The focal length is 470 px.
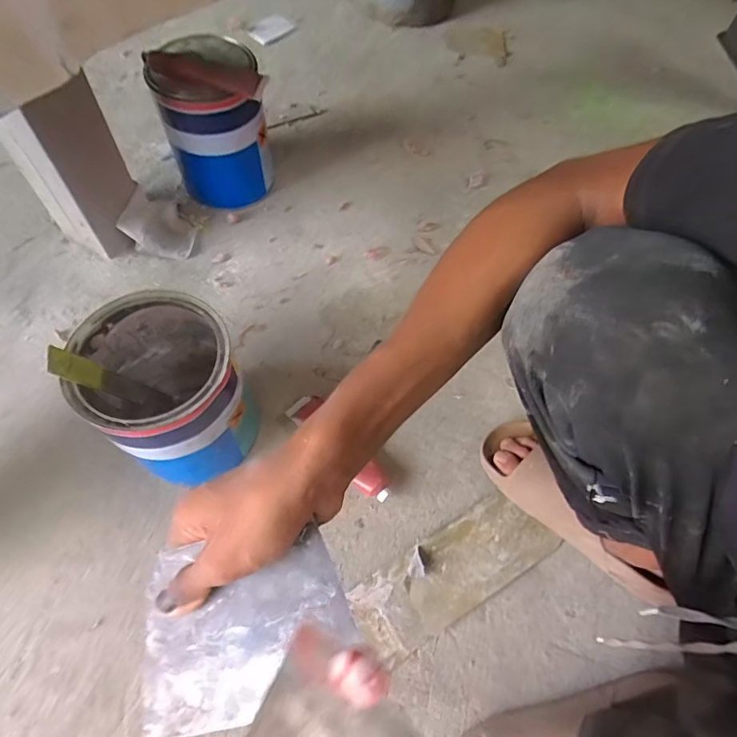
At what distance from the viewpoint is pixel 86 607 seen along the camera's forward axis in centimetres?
54.6

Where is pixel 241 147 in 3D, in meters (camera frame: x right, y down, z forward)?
(-0.207, -0.358, 0.767)

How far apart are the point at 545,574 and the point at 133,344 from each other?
58.7 centimetres

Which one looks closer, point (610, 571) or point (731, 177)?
point (731, 177)

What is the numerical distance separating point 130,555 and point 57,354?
10.70 inches

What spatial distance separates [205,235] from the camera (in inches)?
32.39

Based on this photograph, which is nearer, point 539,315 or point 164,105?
point 539,315

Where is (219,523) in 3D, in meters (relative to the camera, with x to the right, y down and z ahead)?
(-0.079, 0.082, 0.251)

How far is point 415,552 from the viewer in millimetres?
581

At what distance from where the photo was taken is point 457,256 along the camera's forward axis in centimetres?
29.2

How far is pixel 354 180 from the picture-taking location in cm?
92.1

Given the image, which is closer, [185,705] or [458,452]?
[185,705]

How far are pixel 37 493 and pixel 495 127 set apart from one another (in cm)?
103.8

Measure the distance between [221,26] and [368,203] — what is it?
30.91 inches

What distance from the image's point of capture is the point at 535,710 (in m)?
0.51

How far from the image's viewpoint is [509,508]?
2.051 ft

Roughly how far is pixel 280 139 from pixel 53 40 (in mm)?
769

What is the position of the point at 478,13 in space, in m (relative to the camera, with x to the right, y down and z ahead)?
(0.317, -1.024, 1.367)

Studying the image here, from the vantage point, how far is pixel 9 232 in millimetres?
834

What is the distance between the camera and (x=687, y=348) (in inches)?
8.64

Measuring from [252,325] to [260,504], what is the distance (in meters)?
0.54

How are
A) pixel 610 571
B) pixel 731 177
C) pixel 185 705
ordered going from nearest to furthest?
1. pixel 731 177
2. pixel 185 705
3. pixel 610 571

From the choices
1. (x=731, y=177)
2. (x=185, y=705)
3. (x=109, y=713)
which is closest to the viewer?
(x=731, y=177)
